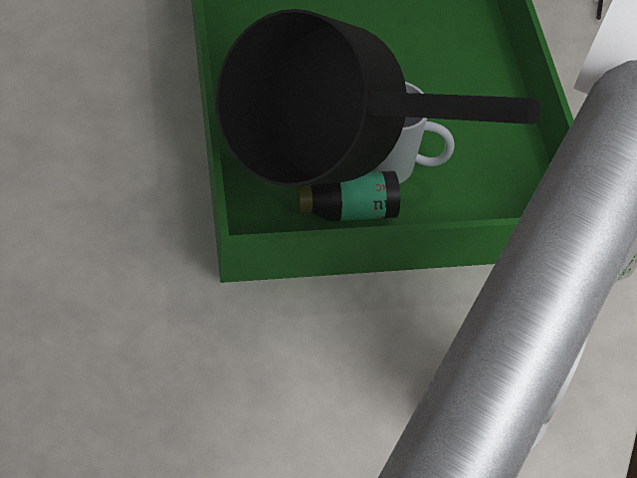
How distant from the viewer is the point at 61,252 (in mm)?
1094

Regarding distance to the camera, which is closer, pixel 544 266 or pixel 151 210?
pixel 544 266

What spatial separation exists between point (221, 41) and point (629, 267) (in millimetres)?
545

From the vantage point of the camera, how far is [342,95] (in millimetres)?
1093

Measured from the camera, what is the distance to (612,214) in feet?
2.06

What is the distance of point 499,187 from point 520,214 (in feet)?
0.14

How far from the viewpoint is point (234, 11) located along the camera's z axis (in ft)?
4.29

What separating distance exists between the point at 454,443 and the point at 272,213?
597 mm

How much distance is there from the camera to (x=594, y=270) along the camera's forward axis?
61.8 cm

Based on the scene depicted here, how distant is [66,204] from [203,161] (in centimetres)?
15.8

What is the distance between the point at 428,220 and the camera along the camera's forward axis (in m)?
1.16

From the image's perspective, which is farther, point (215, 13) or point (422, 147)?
point (215, 13)

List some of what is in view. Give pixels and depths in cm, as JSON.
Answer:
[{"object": "bottle", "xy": [352, 198], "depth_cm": 110.9}]

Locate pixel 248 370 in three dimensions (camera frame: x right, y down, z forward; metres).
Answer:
(-0.069, 0.130, 1.039)

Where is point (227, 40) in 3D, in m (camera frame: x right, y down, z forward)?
(-0.110, -0.241, 1.280)

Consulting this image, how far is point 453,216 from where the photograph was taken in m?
1.17

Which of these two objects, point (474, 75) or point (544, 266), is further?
point (474, 75)

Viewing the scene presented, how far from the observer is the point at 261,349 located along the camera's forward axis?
1.05 m
